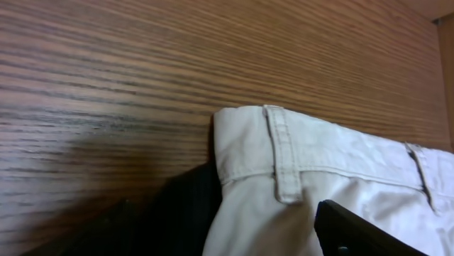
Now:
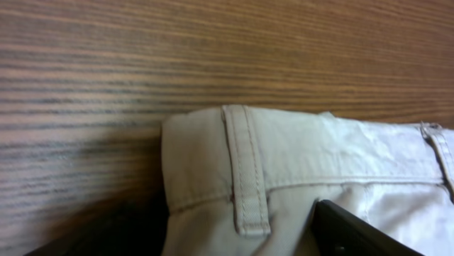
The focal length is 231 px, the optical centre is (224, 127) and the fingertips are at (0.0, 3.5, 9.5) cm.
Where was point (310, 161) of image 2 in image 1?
[328, 155]
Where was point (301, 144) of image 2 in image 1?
[322, 141]
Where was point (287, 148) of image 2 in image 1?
[312, 143]
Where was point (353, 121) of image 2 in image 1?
[357, 131]
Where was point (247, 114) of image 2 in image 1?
[284, 113]
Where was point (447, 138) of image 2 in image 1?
[426, 154]
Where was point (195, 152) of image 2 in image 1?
[245, 137]
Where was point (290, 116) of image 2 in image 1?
[312, 120]
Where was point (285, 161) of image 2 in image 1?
[311, 152]
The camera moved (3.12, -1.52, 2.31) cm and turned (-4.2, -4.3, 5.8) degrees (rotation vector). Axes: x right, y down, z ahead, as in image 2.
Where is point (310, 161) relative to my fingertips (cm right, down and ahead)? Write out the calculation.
In image 1: (328, 155)
Lens distortion: small
Corrected for the turn = (328, 155) rotated by (4.2, 4.3, -5.8) degrees = (351, 127)
Shift in x = 351 - 310 = 41 px
Pixels from centre = 351 - 224 = 127 px
Depth = (focal length * move right - pixels from centre * move ahead) / shift = (231 * 3.12 - 127 * 2.31) / 41 = (720.72 - 293.37) / 41 = 427.35 / 41 = 10.4 cm
Right of the camera = (x - centre x) * depth / focal length = (310 - 224) * 10.4 / 231 = 3.9 cm
Down from the camera = (y - centre y) * depth / focal length = (161 - 127) * 10.4 / 231 = 1.5 cm
From the fingertips = (right, down, depth) - fingertips = (3.9, 1.5, 10.4) - (0.0, 3.5, 9.5) = (3.9, -2.0, 0.9) cm
Between the fingers? no
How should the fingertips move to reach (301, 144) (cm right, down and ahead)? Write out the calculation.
In image 1: (322, 141)
Lens distortion: small
Corrected for the turn = (322, 141) rotated by (4.2, 4.3, -5.8) degrees = (343, 113)
Shift in x = 343 - 301 = 42 px
Pixels from centre = 343 - 224 = 119 px
Depth = (focal length * move right - pixels from centre * move ahead) / shift = (231 * 3.12 - 119 * 2.31) / 42 = (720.72 - 274.89) / 42 = 445.83 / 42 = 10.6 cm
Right of the camera = (x - centre x) * depth / focal length = (301 - 224) * 10.6 / 231 = 3.5 cm
Down from the camera = (y - centre y) * depth / focal length = (144 - 127) * 10.6 / 231 = 0.8 cm
From the fingertips = (right, down, depth) - fingertips = (3.5, 0.8, 10.6) - (0.0, 3.5, 9.5) = (3.5, -2.7, 1.1) cm
Between the fingers? no
